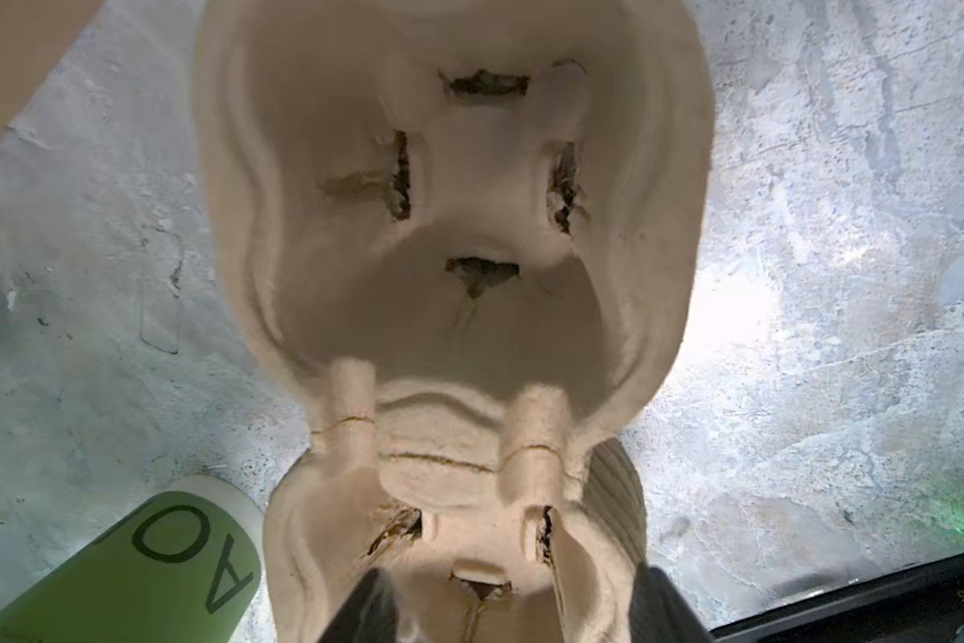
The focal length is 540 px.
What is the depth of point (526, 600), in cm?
17.8
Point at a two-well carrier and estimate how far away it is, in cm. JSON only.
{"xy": [668, 163], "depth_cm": 10.1}
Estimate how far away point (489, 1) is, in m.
0.102
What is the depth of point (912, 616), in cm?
19.9
